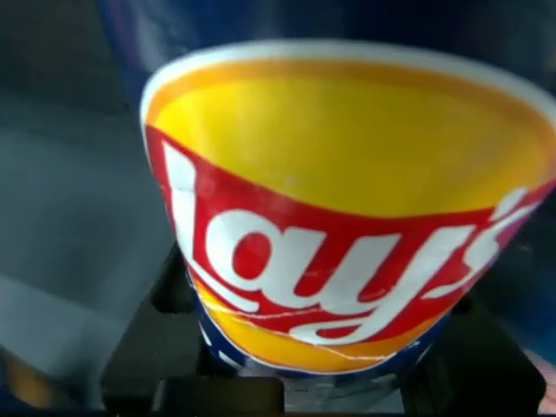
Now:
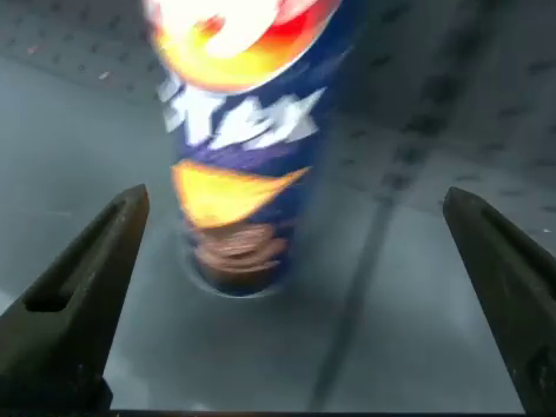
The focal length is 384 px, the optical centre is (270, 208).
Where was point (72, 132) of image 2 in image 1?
[87, 185]
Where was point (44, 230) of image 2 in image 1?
[75, 256]
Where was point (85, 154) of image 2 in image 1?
[98, 200]
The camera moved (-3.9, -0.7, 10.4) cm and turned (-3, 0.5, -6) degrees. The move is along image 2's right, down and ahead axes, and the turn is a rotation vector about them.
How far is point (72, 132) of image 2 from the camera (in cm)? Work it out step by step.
Same point in image 1: (87, 185)
Lens distortion: small
With the camera's turn undone = (87, 185) rotated by (3, -0.5, 6) degrees = (86, 145)
Shift in x = 86 - 72 = 14 px
Pixels from centre = 86 - 270 = -184 px
Depth = (focal length * move right - pixels from centre * move ahead) / shift = (384 * (-3.9) - (-184) * 10.4) / 14 = (-1497.6 - (-1913.6)) / 14 = 416 / 14 = 29.7 cm
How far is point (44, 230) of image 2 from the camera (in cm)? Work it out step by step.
Same point in image 1: (75, 256)
Lens distortion: small
With the camera's turn undone = (75, 256) rotated by (3, -0.5, 6) degrees = (69, 215)
Shift in x = 69 - 44 = 25 px
Pixels from centre = 69 - 270 = -201 px
Depth = (focal length * move right - pixels from centre * move ahead) / shift = (384 * (-3.9) - (-201) * 10.4) / 25 = (-1497.6 - (-2090.4)) / 25 = 592.8 / 25 = 23.7 cm
